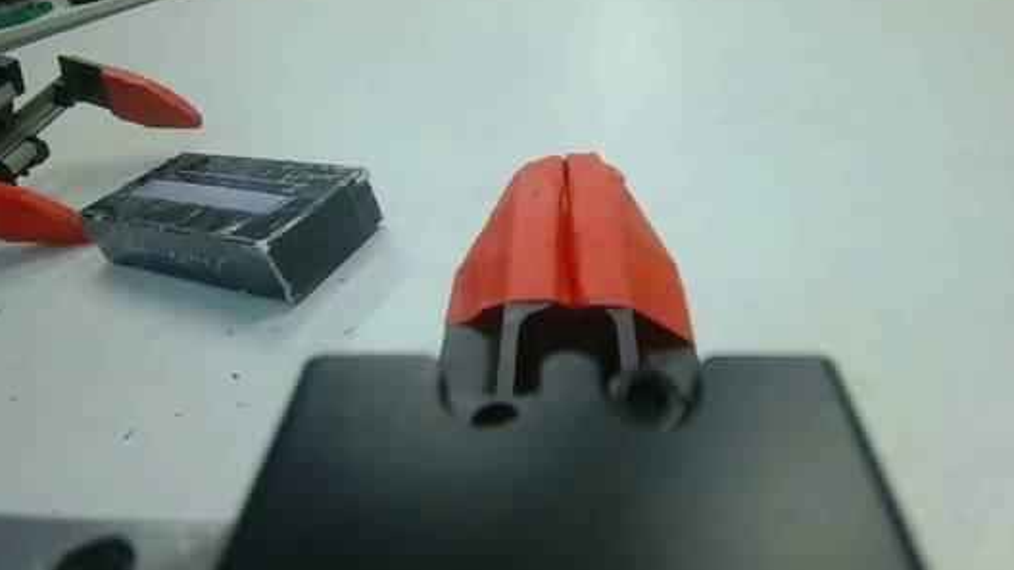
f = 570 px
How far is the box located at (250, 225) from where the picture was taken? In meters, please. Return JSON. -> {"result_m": 0.206}
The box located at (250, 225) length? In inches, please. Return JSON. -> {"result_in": 4.8}
